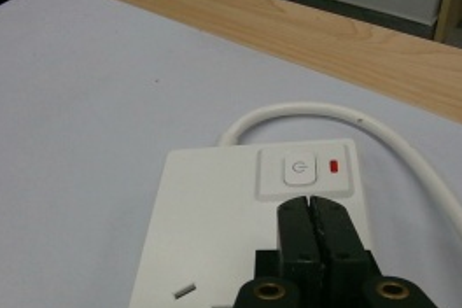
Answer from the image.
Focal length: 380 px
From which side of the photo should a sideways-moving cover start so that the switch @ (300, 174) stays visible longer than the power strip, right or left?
left

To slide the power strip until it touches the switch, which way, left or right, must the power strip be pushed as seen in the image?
right

